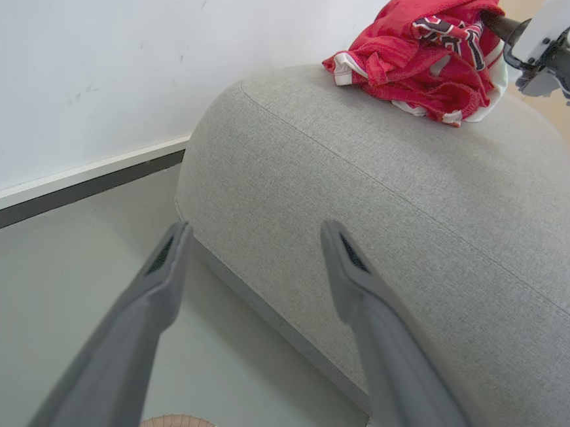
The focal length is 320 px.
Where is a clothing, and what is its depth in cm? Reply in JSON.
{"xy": [423, 61], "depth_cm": 35.3}
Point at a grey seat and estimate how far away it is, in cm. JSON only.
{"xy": [464, 203], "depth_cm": 31.2}
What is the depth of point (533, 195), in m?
0.340
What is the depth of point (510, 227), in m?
0.301
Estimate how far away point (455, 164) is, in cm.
34.6
